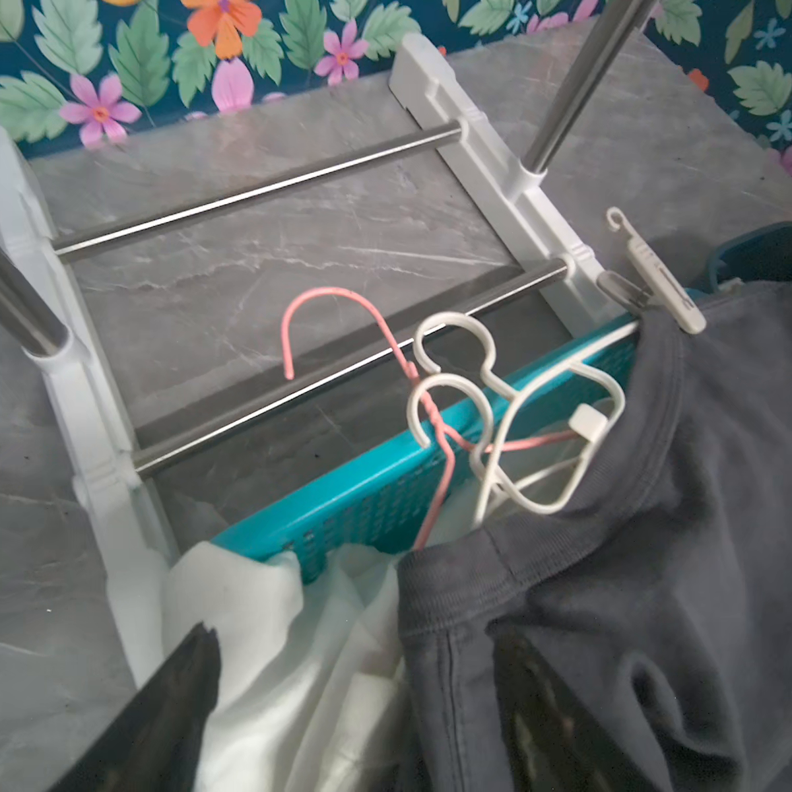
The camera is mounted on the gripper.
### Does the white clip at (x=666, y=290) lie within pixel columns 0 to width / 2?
No.

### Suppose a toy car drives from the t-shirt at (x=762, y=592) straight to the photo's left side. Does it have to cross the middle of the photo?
Yes.

